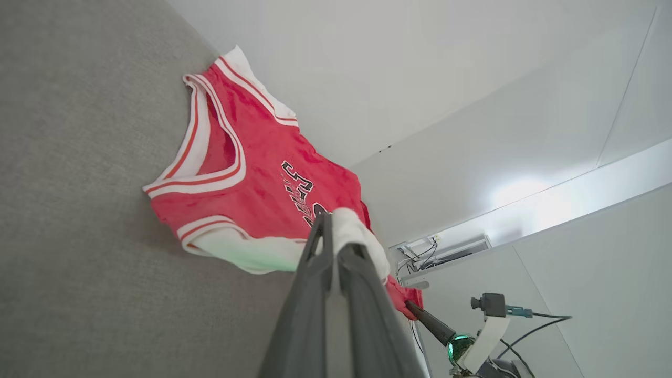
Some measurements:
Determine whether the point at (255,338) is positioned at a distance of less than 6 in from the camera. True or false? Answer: False
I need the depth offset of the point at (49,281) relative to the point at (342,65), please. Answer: -19.6 in
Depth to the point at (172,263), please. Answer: 7.4 in
